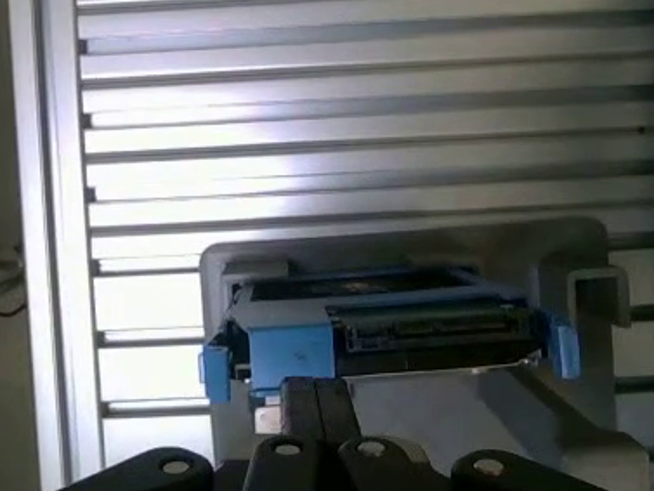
Q1. Find the depth of the point at 439,177.
A1. 36.9 centimeters

Q2. Guess how far the point at 564,210 is from the lens.
A2. 37.6 centimeters

Q3. The point at 0,457 is how far from the camera?
A3. 120.9 centimeters

Q4. Give me the range from the camera to the point at 576,443.
A4. 24.5 centimeters

Q5. how far away is the point at 588,320 from the point at 564,210
A5. 6.0 centimeters

